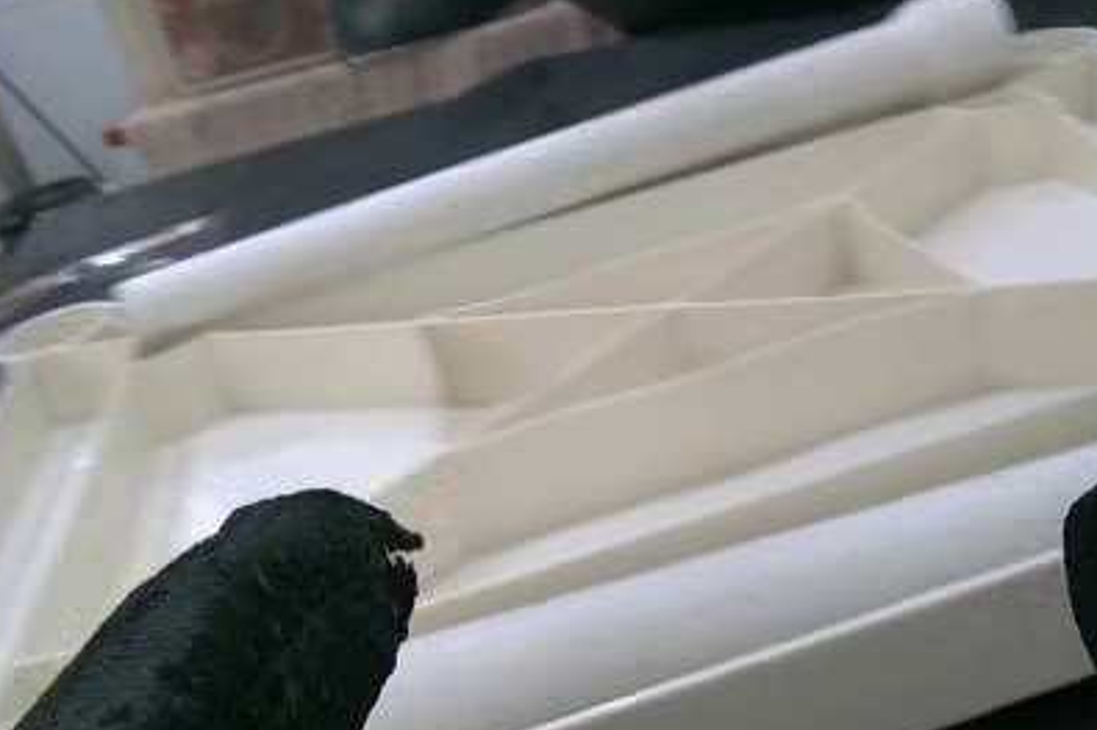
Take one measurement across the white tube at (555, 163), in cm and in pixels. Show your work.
Real span ≈ 36.1 cm
Opposite edges: (119, 298), (1011, 24)
Apparent span = √((1011 - 119)² + (298 - 24)²) = 933 px
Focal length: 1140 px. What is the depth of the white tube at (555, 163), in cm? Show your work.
Distance = focal length · real span / apparent span = 1140 · 36.1 / 933 = 44.1 cm
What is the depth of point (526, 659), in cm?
19.6
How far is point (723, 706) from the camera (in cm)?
18.9
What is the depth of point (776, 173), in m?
0.45
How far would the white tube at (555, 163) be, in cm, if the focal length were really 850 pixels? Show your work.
Distance = focal length · real span / apparent span = 850 · 36.1 / 933 = 32.9 cm
